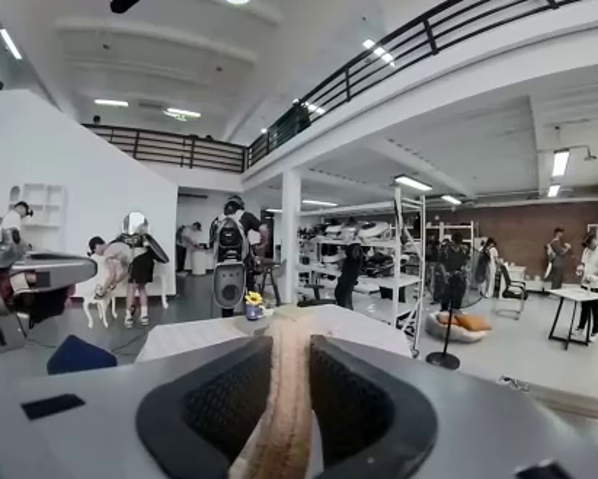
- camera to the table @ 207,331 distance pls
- Estimated at 1.00 meters.
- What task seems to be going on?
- Unclear; the gripper is near a white-covered table
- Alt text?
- People in a busy two-level workshop
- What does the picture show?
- A wide-angle view over a gripper shows a large white room with a railed balcony, where several people stand or bend among tables, chairs and full shelves.
